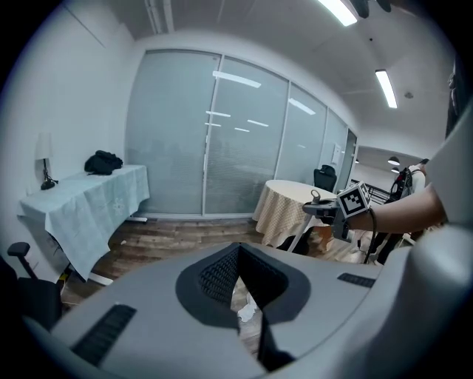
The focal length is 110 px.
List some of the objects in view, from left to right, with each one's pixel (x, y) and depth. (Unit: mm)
- beige checkered tablecloth: [278, 213]; 918 mm
- black office chair: [325, 178]; 1602 mm

